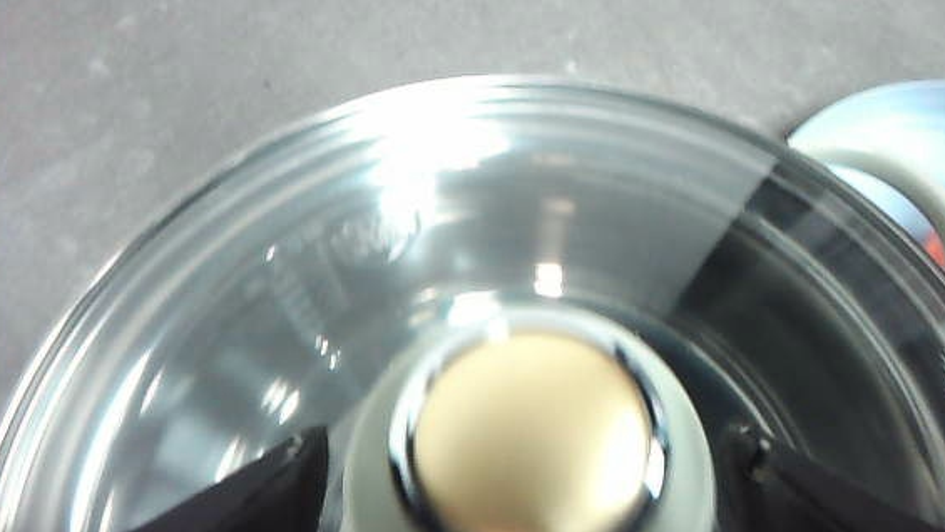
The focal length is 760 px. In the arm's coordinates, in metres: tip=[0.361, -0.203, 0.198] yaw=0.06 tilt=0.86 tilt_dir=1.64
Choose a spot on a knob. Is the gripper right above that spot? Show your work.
Knob: at (532, 470)
Where the gripper would land: (527, 447)
Gap right in the image ≈ 0.002 m
Gap up in the image ≈ -0.005 m
Image right, in the arm's axes = (cos(yaw), sin(yaw)) = (cos(0.06), sin(0.06)) = (0.998, 0.060)
Image up, in the arm's axes = (-sin(yaw), cos(yaw)) = (-0.060, 0.998)
Move = gap right * image right + gap up * image up = 0.002 * (0.998, 0.060) + (-0.005) * (-0.060, 0.998) = (0.002, -0.005) m
New position = tip + move = (0.361, -0.203) + (0.002, -0.005) = (0.363, -0.208) m
Distance to move = sqrt(0.002^2 + (-0.005)^2) = 0.005 m
Lined up (within 0.02 m)? 0.005 < 0.02, so yes
